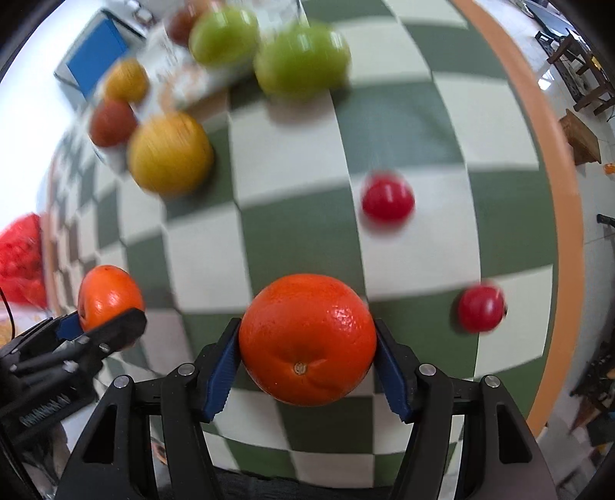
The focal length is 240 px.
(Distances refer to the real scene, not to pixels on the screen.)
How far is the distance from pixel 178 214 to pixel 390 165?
171mm

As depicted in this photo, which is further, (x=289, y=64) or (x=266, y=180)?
(x=266, y=180)

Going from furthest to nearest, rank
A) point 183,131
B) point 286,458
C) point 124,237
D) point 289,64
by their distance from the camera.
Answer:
point 124,237 > point 286,458 > point 183,131 > point 289,64

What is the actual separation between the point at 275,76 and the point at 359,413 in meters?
0.241

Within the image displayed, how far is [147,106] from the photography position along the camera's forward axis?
0.584ft

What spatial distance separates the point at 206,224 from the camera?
0.567ft

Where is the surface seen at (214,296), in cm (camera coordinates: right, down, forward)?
(-7.2, 2.9, 17.7)

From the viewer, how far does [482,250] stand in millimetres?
123

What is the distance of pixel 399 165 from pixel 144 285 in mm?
249

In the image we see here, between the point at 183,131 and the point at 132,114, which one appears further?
the point at 132,114

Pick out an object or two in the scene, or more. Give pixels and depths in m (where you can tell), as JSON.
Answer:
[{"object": "large green fruit", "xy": [302, 62], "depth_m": 0.100}, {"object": "red bag", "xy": [19, 257]}]

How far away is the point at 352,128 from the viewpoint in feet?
0.454

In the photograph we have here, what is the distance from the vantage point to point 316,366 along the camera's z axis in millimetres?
83

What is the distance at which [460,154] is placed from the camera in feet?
0.396

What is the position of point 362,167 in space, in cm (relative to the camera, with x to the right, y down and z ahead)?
(3.6, -5.9, 14.0)

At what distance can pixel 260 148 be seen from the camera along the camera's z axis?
0.156 meters

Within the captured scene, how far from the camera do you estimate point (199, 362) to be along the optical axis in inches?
3.19

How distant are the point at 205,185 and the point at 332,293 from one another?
139 millimetres
